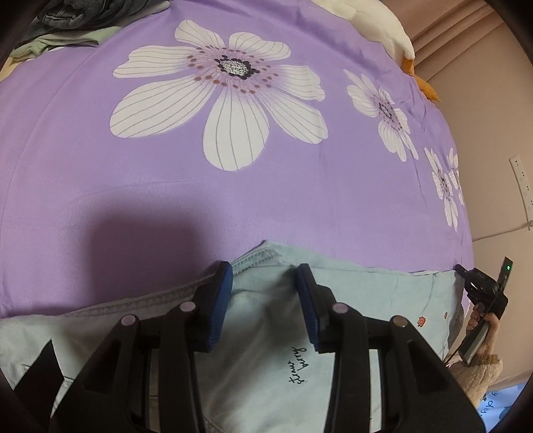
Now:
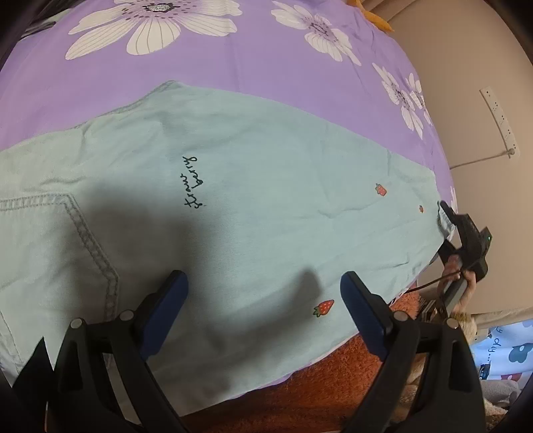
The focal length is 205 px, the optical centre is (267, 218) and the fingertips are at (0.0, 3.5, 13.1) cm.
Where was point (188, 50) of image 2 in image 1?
[279, 163]
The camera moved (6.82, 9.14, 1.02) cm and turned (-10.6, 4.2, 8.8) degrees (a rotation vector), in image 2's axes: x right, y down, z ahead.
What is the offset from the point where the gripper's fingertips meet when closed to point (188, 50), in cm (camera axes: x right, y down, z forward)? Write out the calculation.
Same point in image 1: (279, 163)
Lens distortion: too large to triangulate
Estimated depth ≈ 13.0 cm
Right of the camera ≈ -7.3 cm
Down from the camera ≈ -15.3 cm
From the fingertips = (right, down, depth) - fingertips = (-7.3, -15.3, 13.0) - (0.0, 3.5, 13.1) = (-7.3, -18.8, -0.1) cm
Would the fingertips close on that exact spot? no
